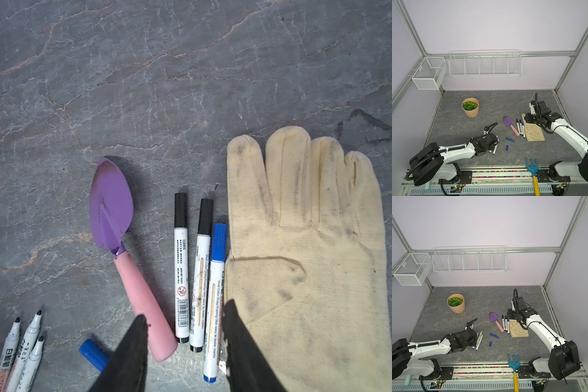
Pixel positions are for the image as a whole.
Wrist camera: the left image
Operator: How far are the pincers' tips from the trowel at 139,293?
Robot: 5.5 inches
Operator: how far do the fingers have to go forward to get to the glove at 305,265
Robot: 3.7 inches
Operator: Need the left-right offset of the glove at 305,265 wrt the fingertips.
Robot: Right: 4.3 inches
